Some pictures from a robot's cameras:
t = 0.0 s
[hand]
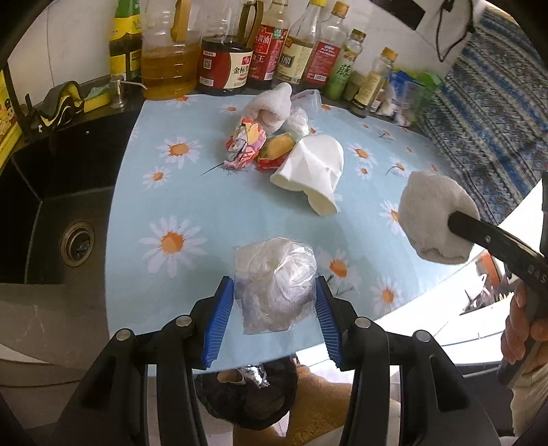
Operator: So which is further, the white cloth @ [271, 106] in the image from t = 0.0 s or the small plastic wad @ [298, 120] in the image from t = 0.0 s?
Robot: The small plastic wad.
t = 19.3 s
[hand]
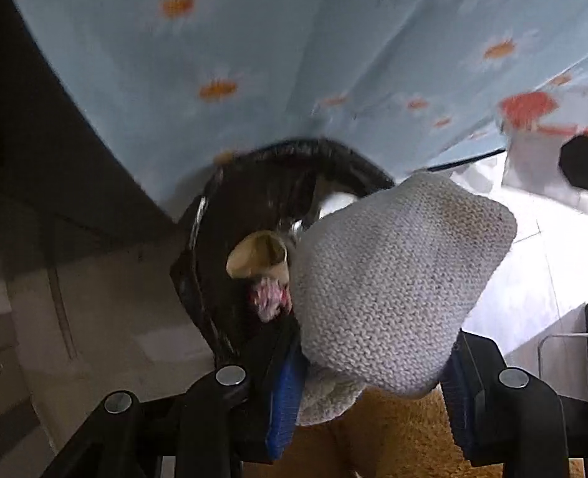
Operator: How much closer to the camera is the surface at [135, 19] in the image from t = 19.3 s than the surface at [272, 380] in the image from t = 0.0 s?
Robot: 35.3 centimetres.
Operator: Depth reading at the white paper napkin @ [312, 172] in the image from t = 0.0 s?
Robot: ~21.8 centimetres.
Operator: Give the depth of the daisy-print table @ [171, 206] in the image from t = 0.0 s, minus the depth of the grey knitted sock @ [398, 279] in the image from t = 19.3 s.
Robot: 12.1 centimetres.
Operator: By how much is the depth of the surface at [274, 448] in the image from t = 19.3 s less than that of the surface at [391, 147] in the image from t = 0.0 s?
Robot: 33.9 centimetres.
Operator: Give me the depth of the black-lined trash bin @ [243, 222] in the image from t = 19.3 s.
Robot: ~44.8 centimetres.
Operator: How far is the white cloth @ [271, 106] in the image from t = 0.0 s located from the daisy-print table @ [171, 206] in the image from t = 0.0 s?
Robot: ~16.7 centimetres.
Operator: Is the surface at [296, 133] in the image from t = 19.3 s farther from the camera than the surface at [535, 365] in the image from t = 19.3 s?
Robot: No.
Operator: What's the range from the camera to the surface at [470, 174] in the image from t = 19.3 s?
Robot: ~105.9 centimetres.
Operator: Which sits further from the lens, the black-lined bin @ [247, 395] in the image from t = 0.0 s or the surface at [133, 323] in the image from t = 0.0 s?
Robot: The black-lined bin @ [247, 395] in the image from t = 0.0 s.
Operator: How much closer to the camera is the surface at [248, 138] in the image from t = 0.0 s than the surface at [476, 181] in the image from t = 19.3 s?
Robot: 83.6 centimetres.
